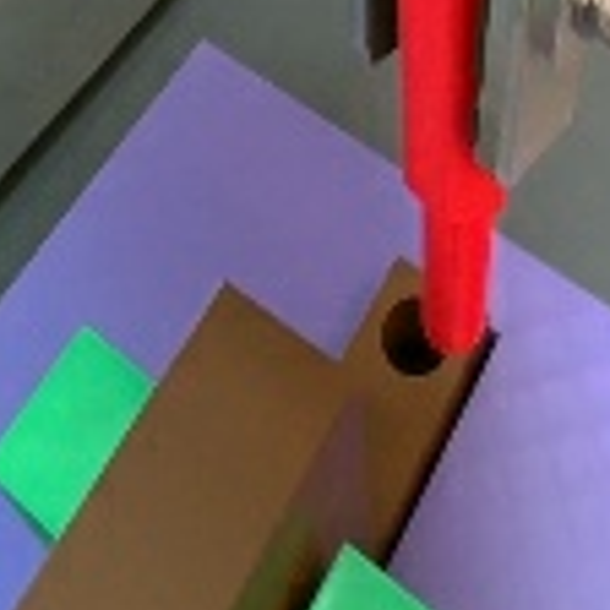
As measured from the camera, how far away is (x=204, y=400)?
154mm

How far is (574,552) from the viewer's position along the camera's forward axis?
215 mm

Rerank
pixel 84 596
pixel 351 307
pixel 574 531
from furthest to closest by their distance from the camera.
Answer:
pixel 351 307 > pixel 574 531 > pixel 84 596

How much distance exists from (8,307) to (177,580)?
14.4cm

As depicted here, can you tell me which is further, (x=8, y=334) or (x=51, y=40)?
(x=51, y=40)

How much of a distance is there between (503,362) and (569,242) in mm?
93

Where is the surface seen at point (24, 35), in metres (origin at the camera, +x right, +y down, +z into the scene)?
(-0.111, -0.081, 0.351)

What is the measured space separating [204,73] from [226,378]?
0.516 feet

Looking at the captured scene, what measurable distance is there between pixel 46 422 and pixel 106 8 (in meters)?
0.218

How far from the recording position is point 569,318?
0.793 feet

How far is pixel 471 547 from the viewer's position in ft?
0.719

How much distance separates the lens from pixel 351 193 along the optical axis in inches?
10.55

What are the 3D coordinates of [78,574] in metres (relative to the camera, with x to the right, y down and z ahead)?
(-0.036, 0.032, 0.143)

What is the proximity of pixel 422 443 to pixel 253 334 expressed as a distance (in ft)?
0.258

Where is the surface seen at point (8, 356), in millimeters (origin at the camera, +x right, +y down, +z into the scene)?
(-85, 11, 258)

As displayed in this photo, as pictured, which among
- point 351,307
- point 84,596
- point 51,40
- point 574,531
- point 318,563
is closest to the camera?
point 84,596

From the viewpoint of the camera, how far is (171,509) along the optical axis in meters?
0.146

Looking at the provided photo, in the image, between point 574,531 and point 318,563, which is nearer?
point 318,563

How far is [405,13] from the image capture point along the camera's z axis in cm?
13.9

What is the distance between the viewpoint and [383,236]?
260mm

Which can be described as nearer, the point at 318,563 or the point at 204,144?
the point at 318,563

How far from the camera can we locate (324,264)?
10.20 inches

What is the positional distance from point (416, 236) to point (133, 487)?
132 mm
